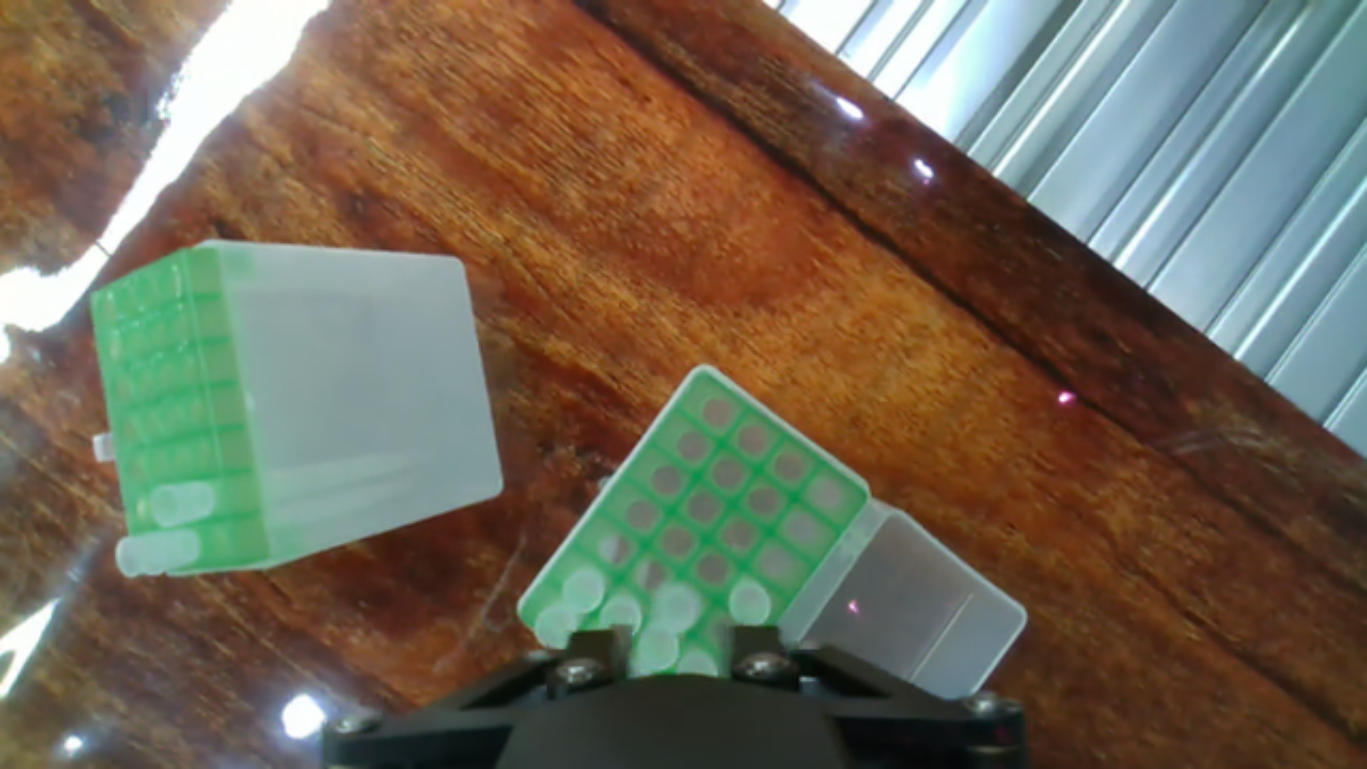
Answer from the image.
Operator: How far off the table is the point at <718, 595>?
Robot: approximately 0.135m
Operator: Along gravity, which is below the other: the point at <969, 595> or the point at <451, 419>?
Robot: the point at <451, 419>
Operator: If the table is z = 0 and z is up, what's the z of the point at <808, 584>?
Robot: approximately 0.130m
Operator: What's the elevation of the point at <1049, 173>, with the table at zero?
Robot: approximately 0.000m
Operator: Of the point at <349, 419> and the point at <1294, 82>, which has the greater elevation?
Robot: the point at <349, 419>
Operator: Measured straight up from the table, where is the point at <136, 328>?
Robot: approximately 0.128m
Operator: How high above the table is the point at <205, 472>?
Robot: approximately 0.144m
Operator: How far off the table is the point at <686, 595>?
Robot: approximately 0.135m
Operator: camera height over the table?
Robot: approximately 0.511m
